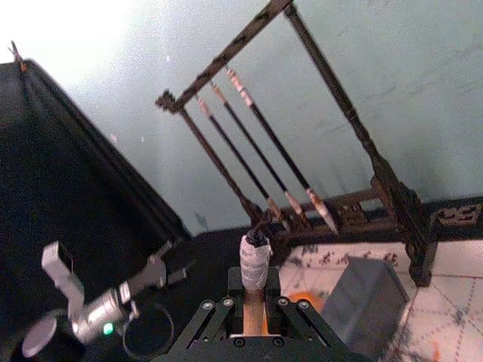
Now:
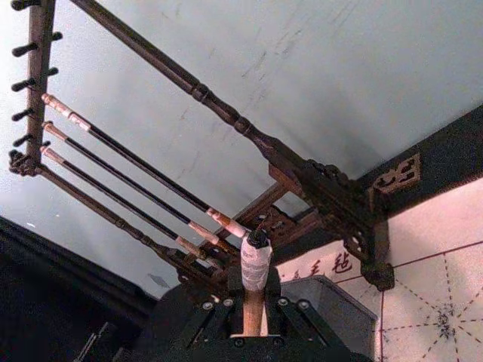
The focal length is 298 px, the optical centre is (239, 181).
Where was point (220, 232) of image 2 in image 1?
[305, 206]
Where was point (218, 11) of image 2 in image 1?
[373, 46]
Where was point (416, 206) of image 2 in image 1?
[465, 241]
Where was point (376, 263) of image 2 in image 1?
[422, 267]
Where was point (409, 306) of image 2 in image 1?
[436, 301]
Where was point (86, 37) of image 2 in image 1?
hidden
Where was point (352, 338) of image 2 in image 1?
[391, 305]
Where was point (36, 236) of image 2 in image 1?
[113, 148]
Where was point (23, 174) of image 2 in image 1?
[164, 108]
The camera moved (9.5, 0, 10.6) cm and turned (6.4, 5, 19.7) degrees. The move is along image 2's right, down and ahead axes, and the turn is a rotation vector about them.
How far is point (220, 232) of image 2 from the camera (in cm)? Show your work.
In image 1: (305, 206)
Lens distortion: small
Without the rotation = (305, 206) rotated by (-6.4, -5, -19.7) degrees = (289, 219)
Shift in x = 289 - 220 = 69 px
Pixels from centre = 289 - 239 = 50 px
Depth = (focal length * move right - pixels from centre * move ahead) / shift = (298 * 9.5 - 50 * 10.6) / 69 = (2831 - 530) / 69 = 2301 / 69 = 33.3 cm
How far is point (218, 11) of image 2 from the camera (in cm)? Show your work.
In image 1: (373, 46)
Lens distortion: small
Without the rotation = (373, 46) rotated by (-6.4, -5, -19.7) degrees = (294, 57)
Shift in x = 294 - 218 = 76 px
Pixels from centre = 294 - 239 = 55 px
Depth = (focal length * move right - pixels from centre * move ahead) / shift = (298 * 9.5 - 55 * 10.6) / 76 = (2831 - 583) / 76 = 2248 / 76 = 29.6 cm
